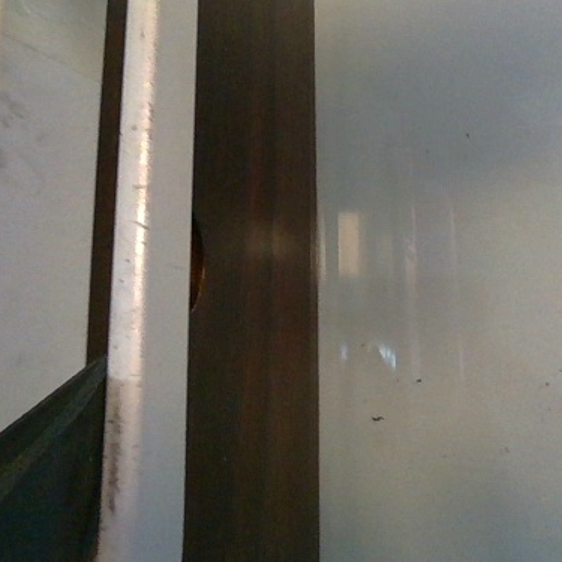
Does the TCP fall short of the point at (149,185) after 3.2cm along its heading? (yes/no)
no
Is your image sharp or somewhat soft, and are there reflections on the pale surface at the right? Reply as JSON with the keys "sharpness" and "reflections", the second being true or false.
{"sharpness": "somewhat soft", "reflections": true}
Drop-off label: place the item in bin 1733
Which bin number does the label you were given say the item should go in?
Bin 1733
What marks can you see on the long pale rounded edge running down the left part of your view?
Dark scuffs and scratches
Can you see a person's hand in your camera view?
No
